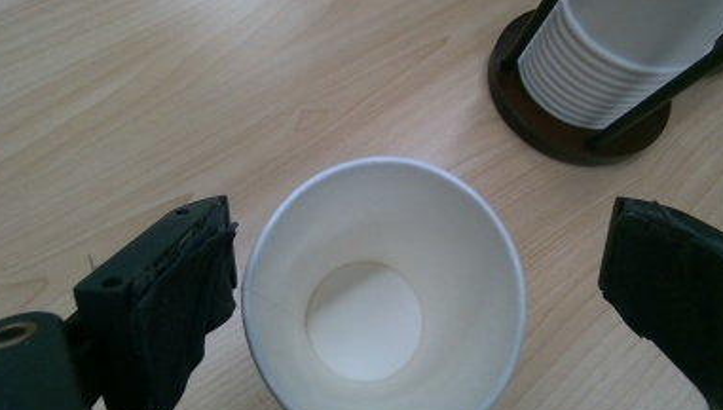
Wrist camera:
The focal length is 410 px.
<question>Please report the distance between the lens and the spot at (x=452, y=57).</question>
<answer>25.0 cm</answer>
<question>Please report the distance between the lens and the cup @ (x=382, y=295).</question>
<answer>19.3 cm</answer>
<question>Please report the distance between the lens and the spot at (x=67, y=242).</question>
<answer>19.7 cm</answer>
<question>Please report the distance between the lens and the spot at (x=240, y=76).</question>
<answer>23.5 cm</answer>
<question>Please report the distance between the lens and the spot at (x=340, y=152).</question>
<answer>22.2 cm</answer>
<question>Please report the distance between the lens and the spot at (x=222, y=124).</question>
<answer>22.4 cm</answer>
